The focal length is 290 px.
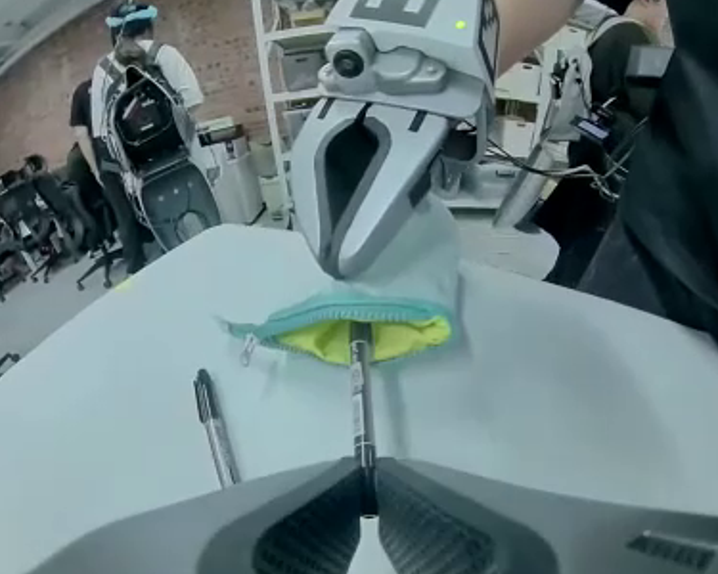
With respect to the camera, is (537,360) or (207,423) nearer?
(207,423)

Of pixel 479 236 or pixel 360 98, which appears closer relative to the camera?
pixel 360 98

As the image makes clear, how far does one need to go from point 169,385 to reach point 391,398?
0.167 metres

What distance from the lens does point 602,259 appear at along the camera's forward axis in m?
0.298

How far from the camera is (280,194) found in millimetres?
2283

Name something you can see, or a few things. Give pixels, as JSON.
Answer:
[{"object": "slim black pen", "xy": [362, 398]}, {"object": "pencil pouch", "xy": [341, 322]}]

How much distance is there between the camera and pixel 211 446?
0.483 ft

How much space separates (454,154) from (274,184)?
236.4 centimetres

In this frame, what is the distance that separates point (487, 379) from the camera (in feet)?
0.596

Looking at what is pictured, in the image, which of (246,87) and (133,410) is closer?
(133,410)

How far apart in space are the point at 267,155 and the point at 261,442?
253.2cm

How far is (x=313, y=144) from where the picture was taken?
0.172 meters

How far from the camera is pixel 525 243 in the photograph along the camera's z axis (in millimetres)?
2097

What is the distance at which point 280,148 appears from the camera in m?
2.014

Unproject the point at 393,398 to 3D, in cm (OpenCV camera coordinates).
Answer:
(2.2, 7.1, 17.4)

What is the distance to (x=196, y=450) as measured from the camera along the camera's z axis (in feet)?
0.480

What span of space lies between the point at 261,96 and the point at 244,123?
0.913 feet

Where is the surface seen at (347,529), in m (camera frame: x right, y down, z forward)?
(-0.004, 0.088, 0.084)
